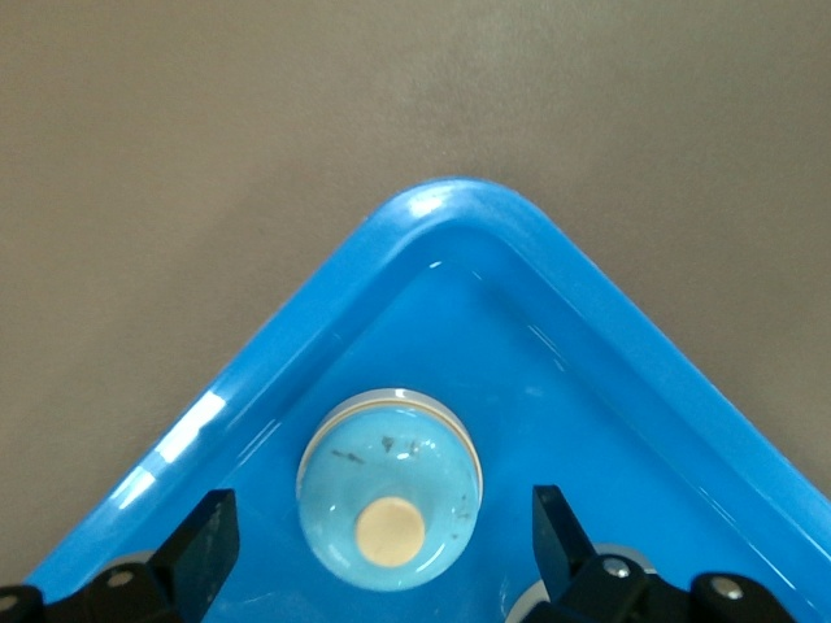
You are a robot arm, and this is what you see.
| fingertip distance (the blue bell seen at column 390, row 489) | 0.7 inches |
